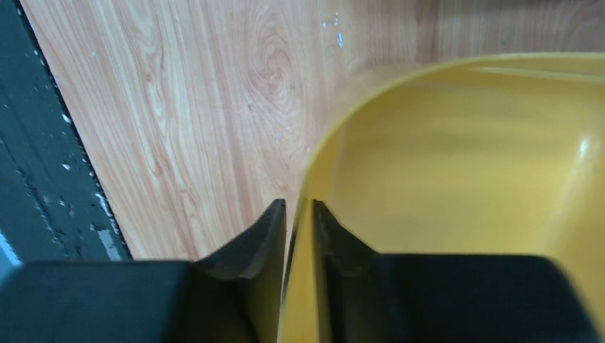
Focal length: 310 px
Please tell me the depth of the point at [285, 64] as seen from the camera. ~21 cm
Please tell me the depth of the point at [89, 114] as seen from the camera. ~24 cm
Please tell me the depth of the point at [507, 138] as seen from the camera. ~21 cm
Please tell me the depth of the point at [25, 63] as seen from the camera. ~22 cm
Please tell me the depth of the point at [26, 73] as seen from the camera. ~22 cm
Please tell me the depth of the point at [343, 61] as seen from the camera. ~20 cm
